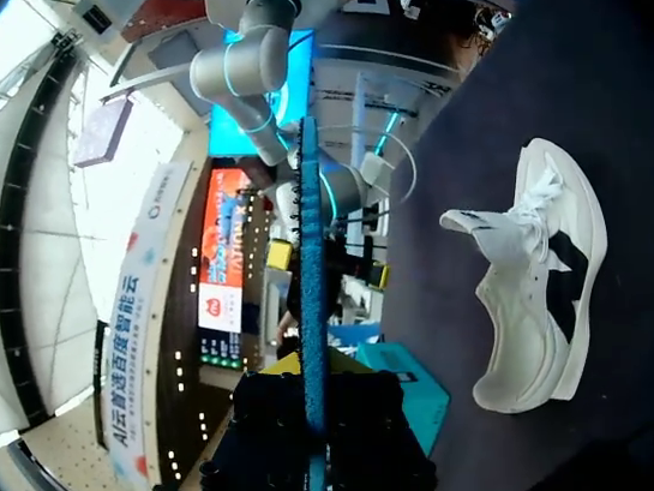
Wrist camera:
Of the shoe seen at [538, 279] and the point at [251, 343], which one is farther from the camera? The point at [251, 343].
Between the point at [489, 265] and the shoe seen at [538, 279], how far is it? 0.22m.
How far do you reckon the point at [265, 227] is from the point at [208, 61]? 5.89m.
